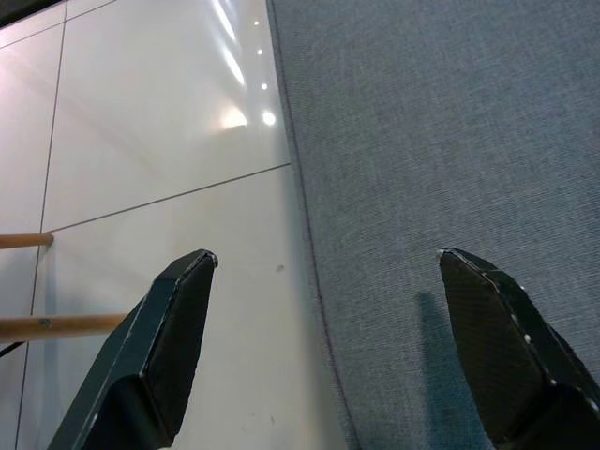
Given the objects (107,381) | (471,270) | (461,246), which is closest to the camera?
(107,381)

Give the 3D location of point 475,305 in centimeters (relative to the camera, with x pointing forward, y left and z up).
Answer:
(9.0, -4.1, -1.9)

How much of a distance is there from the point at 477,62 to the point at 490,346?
0.16m

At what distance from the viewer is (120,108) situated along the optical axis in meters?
0.84

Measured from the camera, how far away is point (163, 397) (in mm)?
73

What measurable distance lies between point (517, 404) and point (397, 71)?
176mm

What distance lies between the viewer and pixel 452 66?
7.71 inches

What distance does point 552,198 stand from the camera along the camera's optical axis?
0.515 feet

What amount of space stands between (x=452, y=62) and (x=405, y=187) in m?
0.07

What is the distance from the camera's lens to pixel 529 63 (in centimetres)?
18.3

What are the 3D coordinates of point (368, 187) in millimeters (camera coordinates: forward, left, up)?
(188, -33, 19)

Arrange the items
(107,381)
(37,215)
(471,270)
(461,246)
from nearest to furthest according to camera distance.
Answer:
(107,381) → (471,270) → (461,246) → (37,215)

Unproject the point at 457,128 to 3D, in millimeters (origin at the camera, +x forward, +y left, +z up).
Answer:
(182, -75, 46)

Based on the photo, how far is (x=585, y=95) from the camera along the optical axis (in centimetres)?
17.0

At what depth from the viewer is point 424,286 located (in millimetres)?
162

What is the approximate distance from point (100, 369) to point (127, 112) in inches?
34.67

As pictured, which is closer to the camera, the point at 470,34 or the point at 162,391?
the point at 162,391

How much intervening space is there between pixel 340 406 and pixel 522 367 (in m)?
0.11

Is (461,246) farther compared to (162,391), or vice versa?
(461,246)

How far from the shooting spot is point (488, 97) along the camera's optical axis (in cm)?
18.3

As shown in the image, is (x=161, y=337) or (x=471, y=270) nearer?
(x=161, y=337)

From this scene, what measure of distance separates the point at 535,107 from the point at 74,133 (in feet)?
3.06

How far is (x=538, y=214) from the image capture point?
0.16 meters
